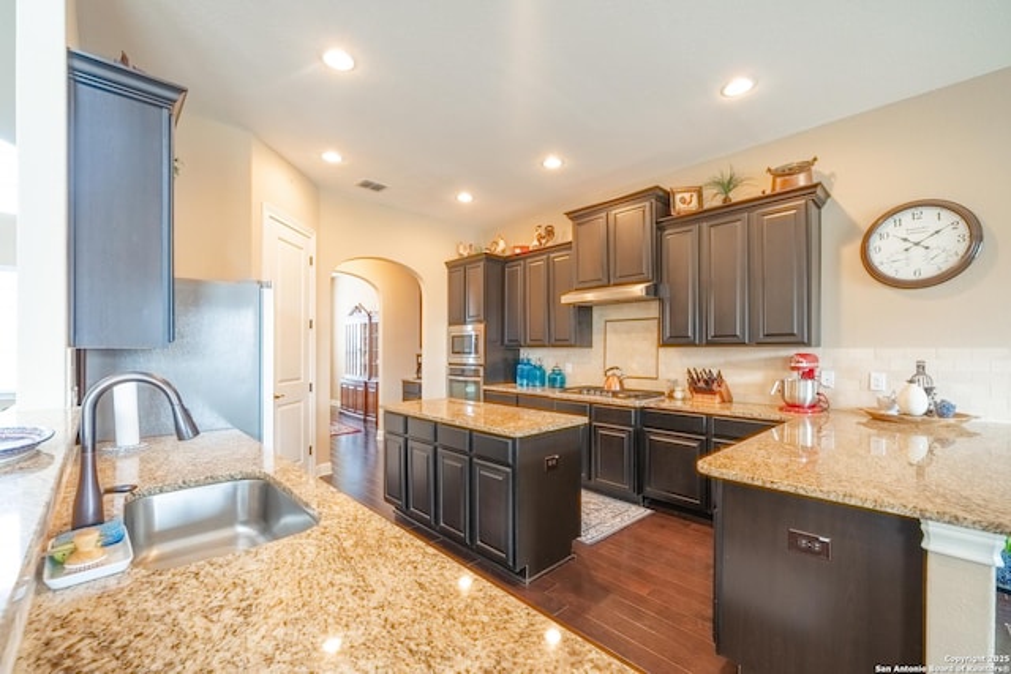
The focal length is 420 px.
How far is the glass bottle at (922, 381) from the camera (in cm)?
254.3
